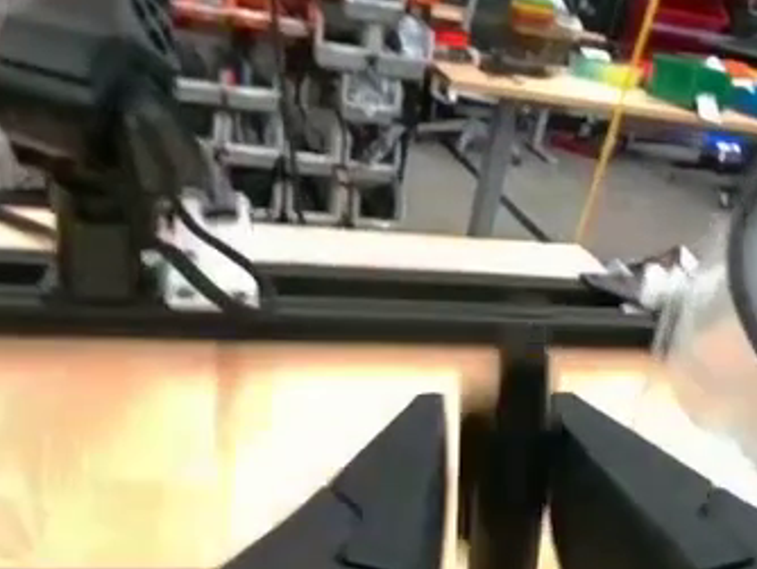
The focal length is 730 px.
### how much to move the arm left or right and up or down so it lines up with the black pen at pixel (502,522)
You'd go 0.0 centimeters right and 0.5 centimeters down.

